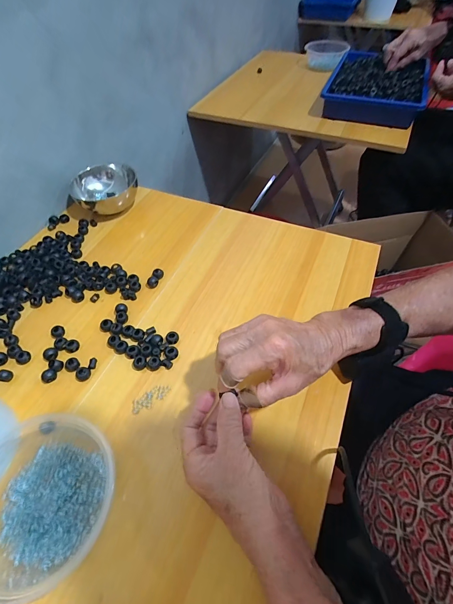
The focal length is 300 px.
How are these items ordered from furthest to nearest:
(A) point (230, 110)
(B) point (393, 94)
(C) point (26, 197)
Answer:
(A) point (230, 110), (B) point (393, 94), (C) point (26, 197)

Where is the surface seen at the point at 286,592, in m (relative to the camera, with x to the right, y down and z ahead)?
(0.042, 0.206, 0.213)

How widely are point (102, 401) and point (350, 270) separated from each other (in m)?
0.413

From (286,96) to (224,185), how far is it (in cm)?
62.8

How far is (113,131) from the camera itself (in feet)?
2.262

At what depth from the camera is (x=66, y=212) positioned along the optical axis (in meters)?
0.610

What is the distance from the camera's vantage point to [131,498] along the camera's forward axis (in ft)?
1.025

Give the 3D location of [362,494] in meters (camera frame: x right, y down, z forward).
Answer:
(0.159, 0.225, 0.351)

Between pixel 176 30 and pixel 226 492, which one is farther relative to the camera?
pixel 176 30

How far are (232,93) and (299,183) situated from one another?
1.280 ft

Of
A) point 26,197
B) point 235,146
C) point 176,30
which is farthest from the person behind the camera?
point 235,146

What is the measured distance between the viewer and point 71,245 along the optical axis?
0.532 meters

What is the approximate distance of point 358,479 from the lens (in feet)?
1.229

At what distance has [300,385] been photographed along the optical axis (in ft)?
0.954

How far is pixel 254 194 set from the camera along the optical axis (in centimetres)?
170.2

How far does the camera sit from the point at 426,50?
0.786 meters

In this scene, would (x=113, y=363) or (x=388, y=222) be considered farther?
(x=388, y=222)

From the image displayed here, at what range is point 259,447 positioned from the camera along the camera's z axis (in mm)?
337

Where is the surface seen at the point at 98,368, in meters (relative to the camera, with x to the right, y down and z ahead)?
(-0.170, 0.089, 0.399)

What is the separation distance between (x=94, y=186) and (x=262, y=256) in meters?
0.363

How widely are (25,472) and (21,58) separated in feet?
1.900

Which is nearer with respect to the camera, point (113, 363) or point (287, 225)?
point (113, 363)

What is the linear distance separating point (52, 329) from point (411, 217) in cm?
92.8
